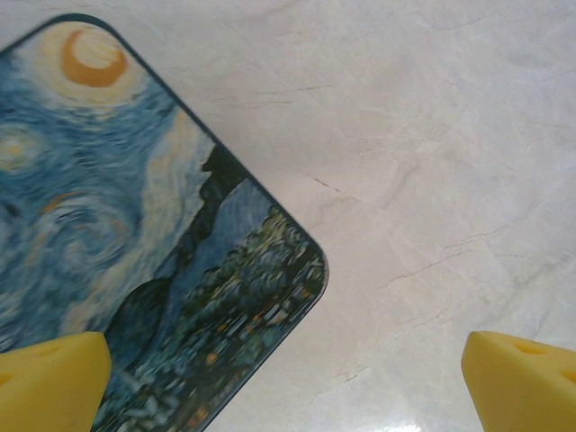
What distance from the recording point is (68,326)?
0.344ft

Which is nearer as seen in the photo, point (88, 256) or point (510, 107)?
point (88, 256)

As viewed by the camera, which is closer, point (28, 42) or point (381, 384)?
point (28, 42)

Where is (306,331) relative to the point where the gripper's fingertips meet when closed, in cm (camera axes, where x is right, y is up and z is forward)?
(1.3, -3.0, 10.7)

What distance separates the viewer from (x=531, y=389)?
0.069m

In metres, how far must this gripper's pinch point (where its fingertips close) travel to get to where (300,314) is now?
0.031

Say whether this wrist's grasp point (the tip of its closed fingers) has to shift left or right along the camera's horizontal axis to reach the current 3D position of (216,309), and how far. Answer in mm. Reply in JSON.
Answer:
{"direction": "left", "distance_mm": 23}

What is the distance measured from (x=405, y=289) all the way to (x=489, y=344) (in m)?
0.140

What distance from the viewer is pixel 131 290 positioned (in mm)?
110

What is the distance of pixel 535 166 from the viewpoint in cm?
25.6

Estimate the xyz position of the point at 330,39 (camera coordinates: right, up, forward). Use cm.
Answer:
(3.0, 11.3, 22.3)

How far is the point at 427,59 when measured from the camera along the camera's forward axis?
0.790 feet

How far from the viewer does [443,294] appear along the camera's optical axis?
0.225m

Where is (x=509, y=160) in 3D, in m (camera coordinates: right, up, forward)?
(0.162, 0.040, 0.250)

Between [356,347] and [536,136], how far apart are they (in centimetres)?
20.6

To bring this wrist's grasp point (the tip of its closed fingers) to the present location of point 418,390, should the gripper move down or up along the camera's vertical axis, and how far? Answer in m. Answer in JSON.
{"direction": "down", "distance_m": 0.071}

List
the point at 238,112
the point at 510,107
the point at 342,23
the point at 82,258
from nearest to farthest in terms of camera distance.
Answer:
the point at 82,258, the point at 238,112, the point at 342,23, the point at 510,107

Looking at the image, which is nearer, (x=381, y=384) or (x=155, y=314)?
(x=155, y=314)

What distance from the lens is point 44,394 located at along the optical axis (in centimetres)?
7.0

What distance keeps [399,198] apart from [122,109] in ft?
0.553

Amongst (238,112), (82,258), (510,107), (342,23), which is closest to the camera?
(82,258)

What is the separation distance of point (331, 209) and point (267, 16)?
123 mm

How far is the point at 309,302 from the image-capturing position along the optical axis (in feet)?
0.409

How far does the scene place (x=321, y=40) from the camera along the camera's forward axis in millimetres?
221

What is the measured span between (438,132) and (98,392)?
0.772 feet

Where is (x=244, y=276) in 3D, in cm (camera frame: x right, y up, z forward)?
(-1.3, -2.0, 12.0)

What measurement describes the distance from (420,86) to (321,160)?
0.091 meters
